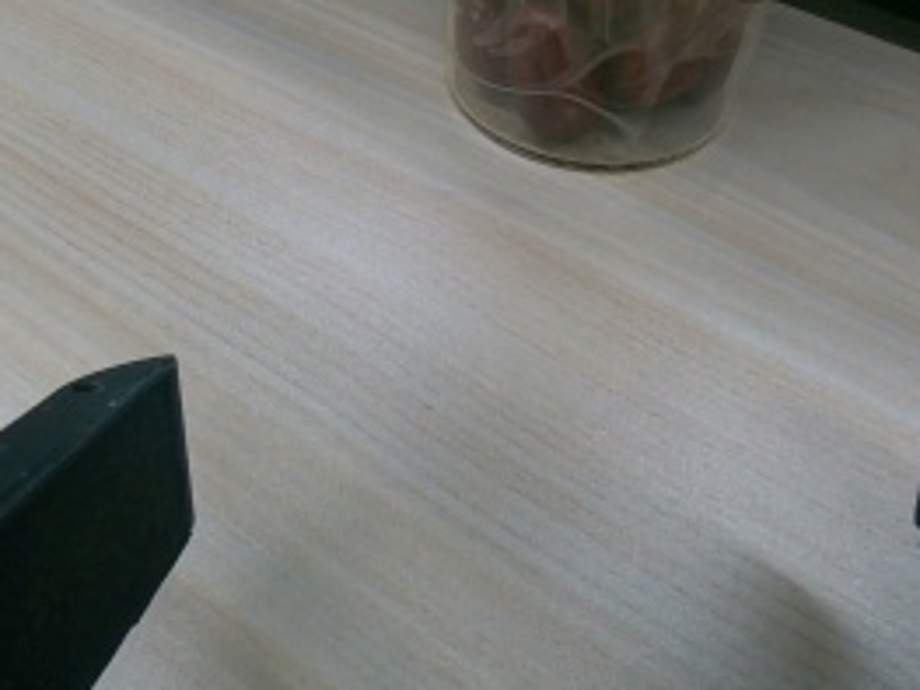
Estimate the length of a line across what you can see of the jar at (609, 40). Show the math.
Physical size ≈ 5.8 cm
Endpoints: (453, 40), (753, 40)
Size in the image = 753 − 453 = 300 px
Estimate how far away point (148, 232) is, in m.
0.143
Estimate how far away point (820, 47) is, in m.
0.180
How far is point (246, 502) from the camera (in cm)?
11.3
